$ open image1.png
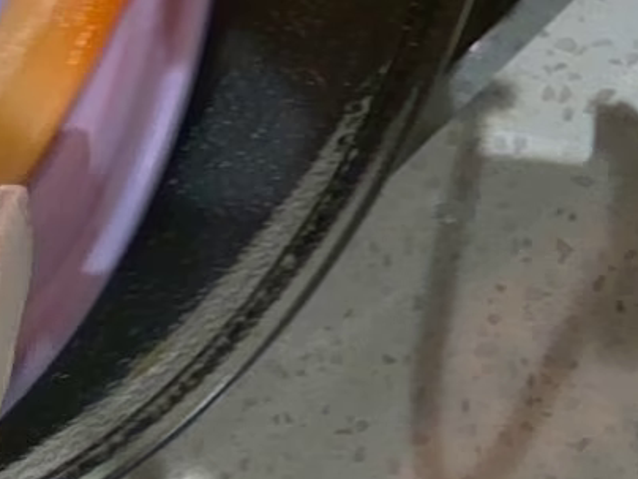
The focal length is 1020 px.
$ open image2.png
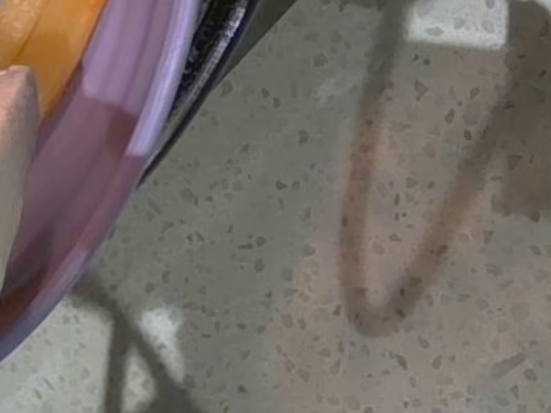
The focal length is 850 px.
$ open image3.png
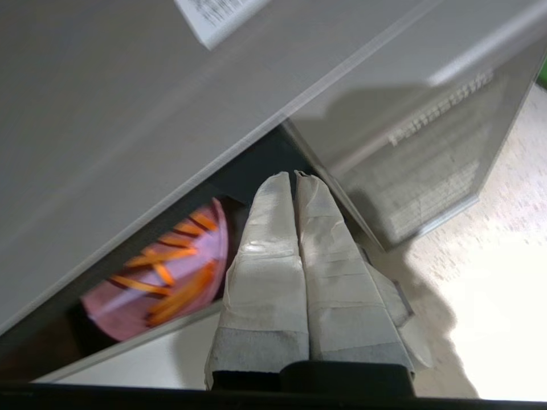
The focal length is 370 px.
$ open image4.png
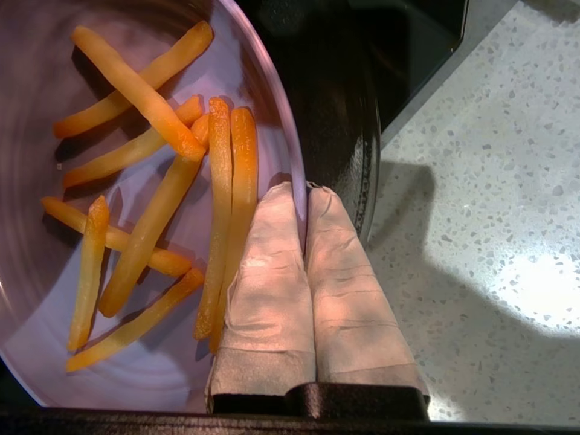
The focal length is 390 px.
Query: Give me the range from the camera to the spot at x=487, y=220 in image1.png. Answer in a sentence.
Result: The z-distance from the camera to the spot at x=487, y=220 in image1.png is 7.7 inches.
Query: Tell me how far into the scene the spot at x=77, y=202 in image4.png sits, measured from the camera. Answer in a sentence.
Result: From the look of it, the spot at x=77, y=202 in image4.png is 7.5 inches from the camera.
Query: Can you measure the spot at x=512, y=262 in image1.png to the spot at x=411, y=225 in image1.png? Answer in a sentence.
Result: As the crow flies, the spot at x=512, y=262 in image1.png to the spot at x=411, y=225 in image1.png is 0.8 inches.
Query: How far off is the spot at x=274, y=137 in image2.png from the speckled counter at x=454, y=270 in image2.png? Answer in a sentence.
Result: The direct distance between the speckled counter at x=454, y=270 in image2.png and the spot at x=274, y=137 in image2.png works out to 2.0 inches.
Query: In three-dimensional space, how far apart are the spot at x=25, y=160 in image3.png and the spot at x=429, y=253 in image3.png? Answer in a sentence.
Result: The segment joining the spot at x=25, y=160 in image3.png and the spot at x=429, y=253 in image3.png has a length of 13.2 inches.
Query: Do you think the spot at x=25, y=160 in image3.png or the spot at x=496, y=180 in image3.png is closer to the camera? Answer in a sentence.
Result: The nearer to the camera, of the spot at x=25, y=160 in image3.png and the spot at x=496, y=180 in image3.png, is the spot at x=25, y=160 in image3.png.
